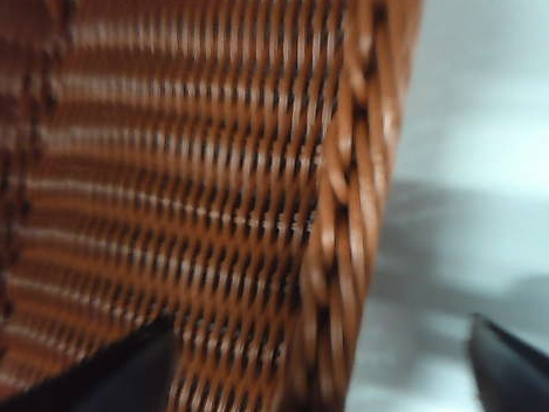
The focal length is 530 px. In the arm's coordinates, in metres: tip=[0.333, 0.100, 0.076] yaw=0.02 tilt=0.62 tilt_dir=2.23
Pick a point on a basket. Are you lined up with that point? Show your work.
Basket: pixel (208, 183)
Where the gripper would land if it went straight down: (327, 353)
Error right in the picture ≈ -0.069 m
Error up in the picture ≈ 0.052 m
Picture right, in the arm's axes = (cos(yaw), sin(yaw)) = (cos(0.02), sin(0.02)) = (1.000, 0.020)
Picture up, in the arm's axes = (-sin(yaw), cos(yaw)) = (-0.020, 1.000)
Move = error right * picture right + error up * picture up = -0.069 * (1.000, 0.020) + 0.052 * (-0.020, 1.000) = (-0.070, 0.051) m
Target = tip + move = (0.333, 0.100) + (-0.070, 0.051) = (0.263, 0.151) m
Length of the move = sqrt((-0.070)^2 + 0.051^2) = 0.087 m
Lined up (within 0.02 m)? 0.087 >= 0.02, so no
